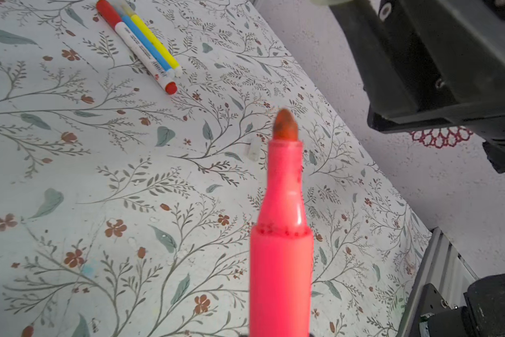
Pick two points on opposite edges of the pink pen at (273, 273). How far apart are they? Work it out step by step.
Physical span ≈ 1.5 cm
Opposite edges: (250, 273), (311, 275)
Span in the image = sqrt((311 - 250)^2 + (275 - 273)^2) = 61 px
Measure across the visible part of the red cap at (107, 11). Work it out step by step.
Physical span ≈ 3.7 cm
Opposite edges: (98, 0), (117, 23)
Span in the image = sqrt((117 - 98)^2 + (23 - 0)^2) = 30 px
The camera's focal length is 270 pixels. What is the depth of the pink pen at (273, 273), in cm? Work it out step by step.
Depth = focal length * physical span / span in the image = 270 * 1.5 / 61 = 6.6 cm
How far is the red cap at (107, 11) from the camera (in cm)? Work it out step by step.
Depth = focal length * physical span / span in the image = 270 * 3.7 / 30 = 33.3 cm
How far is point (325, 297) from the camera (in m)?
0.330
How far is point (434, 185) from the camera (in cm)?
62.0
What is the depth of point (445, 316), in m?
0.372
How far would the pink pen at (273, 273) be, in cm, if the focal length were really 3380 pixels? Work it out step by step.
Depth = focal length * physical span / span in the image = 3380 * 1.5 / 61 = 83.1 cm
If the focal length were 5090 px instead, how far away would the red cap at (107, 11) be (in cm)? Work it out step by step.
Depth = focal length * physical span / span in the image = 5090 * 3.7 / 30 = 627.8 cm
